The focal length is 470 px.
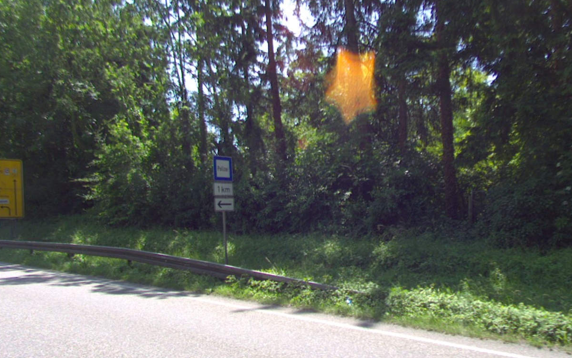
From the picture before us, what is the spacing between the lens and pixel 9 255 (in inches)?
814

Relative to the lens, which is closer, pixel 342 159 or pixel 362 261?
pixel 362 261

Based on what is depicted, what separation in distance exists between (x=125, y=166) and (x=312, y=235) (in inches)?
483

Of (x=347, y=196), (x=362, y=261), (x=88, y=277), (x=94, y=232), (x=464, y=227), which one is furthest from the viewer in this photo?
(x=94, y=232)

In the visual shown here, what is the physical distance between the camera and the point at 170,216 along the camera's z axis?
65.1 ft

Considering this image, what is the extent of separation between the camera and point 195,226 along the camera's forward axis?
19.6m

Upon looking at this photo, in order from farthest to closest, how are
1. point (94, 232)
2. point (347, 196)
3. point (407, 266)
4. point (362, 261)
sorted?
1. point (94, 232)
2. point (347, 196)
3. point (362, 261)
4. point (407, 266)

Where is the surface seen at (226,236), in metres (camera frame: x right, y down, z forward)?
(-2.20, 2.08, 17.62)

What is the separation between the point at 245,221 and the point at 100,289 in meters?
6.35

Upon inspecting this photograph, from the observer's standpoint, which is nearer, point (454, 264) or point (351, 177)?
point (454, 264)

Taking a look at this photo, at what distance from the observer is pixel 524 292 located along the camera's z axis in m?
7.95

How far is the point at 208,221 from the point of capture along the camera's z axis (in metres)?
19.2

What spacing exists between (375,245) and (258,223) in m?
5.78

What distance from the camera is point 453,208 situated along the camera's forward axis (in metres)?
14.7

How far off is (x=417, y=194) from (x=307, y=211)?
3562mm

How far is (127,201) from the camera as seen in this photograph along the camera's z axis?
2409 centimetres

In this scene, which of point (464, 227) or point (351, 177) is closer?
point (464, 227)

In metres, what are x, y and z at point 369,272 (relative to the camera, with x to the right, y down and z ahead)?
(1.91, 2.06, 10.61)

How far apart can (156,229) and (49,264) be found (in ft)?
15.4

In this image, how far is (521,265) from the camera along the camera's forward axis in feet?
28.8

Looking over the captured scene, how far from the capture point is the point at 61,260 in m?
16.3

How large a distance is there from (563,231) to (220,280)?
7.52 metres

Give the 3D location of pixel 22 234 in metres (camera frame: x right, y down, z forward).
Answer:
(-15.63, 3.23, 28.62)
